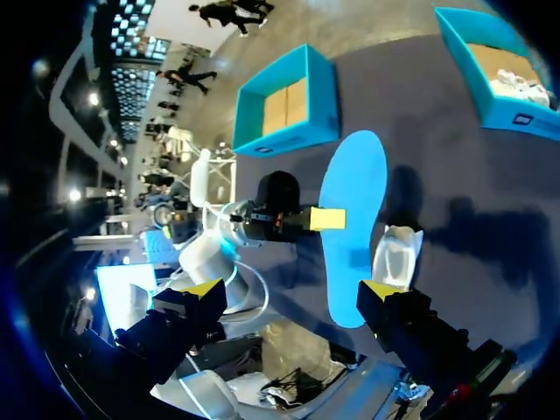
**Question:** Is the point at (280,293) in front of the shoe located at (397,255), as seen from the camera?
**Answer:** No.

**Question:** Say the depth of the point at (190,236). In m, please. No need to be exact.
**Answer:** 2.40m.

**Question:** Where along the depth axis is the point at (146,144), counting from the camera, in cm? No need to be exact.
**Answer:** 435cm.

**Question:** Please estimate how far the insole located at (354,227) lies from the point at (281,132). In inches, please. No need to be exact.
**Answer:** 14in.

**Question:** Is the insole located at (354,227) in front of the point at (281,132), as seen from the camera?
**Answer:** Yes.

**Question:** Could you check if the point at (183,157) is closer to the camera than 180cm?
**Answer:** No.

